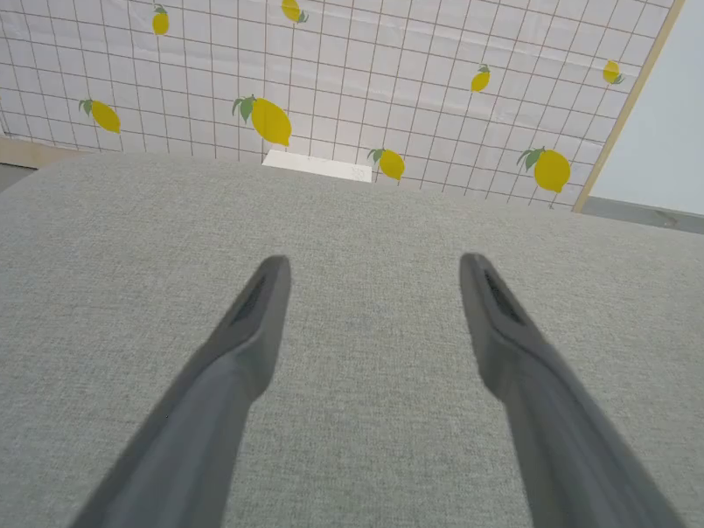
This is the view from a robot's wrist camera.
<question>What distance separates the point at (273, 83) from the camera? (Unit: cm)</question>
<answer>80.2 cm</answer>
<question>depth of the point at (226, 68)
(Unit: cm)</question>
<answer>78.7 cm</answer>
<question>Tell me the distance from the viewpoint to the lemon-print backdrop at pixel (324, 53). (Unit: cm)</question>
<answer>76.3 cm</answer>
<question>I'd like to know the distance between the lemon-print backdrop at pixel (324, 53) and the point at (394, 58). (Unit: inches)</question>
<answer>5.2 in</answer>
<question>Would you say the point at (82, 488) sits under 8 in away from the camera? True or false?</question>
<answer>True</answer>
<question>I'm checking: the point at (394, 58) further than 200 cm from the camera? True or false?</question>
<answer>False</answer>
